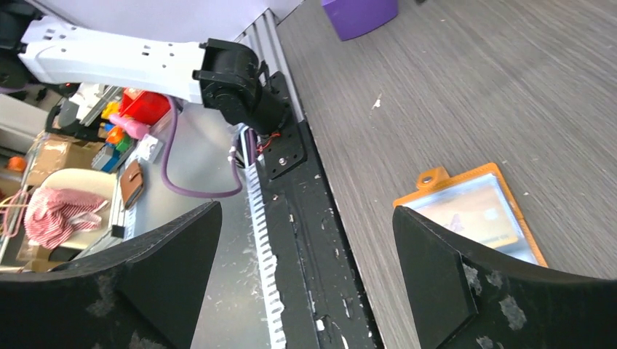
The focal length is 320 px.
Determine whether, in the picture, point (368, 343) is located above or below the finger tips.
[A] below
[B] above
A
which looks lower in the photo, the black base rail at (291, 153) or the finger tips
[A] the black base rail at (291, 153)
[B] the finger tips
B
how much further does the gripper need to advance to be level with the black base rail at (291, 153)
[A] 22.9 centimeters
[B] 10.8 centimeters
A
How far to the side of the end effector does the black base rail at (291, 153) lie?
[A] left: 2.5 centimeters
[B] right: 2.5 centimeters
A
